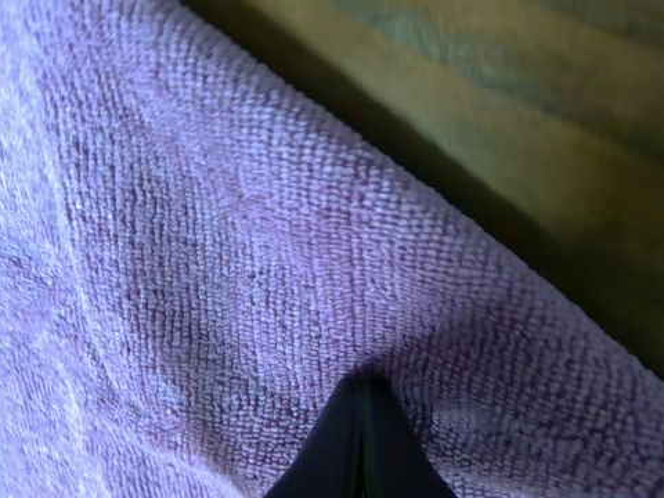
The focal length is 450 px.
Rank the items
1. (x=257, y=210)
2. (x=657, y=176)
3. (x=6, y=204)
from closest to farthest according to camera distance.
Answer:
(x=657, y=176) < (x=257, y=210) < (x=6, y=204)

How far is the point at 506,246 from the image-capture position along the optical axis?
0.079 metres

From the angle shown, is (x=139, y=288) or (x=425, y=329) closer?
(x=425, y=329)

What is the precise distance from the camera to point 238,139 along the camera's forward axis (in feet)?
0.281

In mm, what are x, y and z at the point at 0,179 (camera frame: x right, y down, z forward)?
(-84, -18, 118)

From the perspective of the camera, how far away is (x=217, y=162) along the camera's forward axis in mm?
90

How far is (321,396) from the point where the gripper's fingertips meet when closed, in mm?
8

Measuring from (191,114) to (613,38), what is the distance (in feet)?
0.243

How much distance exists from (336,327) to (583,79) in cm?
6.2

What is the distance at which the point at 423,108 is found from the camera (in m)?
0.079

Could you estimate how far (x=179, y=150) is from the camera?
0.093 meters

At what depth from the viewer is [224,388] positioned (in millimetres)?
107

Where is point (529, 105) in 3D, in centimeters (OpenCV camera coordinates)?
(3.3, -2.4, 7.2)

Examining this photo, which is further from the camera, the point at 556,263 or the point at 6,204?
the point at 6,204

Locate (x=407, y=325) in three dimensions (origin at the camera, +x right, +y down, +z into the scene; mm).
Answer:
(14, 14, 84)

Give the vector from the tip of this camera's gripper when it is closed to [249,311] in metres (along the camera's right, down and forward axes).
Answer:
(-0.023, -0.021, 0.004)

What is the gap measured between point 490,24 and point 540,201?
0.030 meters

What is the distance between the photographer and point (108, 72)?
0.307 feet

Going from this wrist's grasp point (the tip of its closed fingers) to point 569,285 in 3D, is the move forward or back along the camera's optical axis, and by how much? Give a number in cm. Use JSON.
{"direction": "back", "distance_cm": 1.8}

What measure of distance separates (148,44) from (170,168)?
0.024 m

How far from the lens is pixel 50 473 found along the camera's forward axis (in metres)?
0.150

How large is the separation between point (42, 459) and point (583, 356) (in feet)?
0.536

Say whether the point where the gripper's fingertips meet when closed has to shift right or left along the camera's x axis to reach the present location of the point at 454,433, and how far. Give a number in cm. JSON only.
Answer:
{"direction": "right", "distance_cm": 1.9}

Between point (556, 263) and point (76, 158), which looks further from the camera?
point (76, 158)

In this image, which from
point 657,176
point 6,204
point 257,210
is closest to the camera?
point 657,176

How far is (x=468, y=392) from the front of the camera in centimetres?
8.4

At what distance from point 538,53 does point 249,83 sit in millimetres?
50
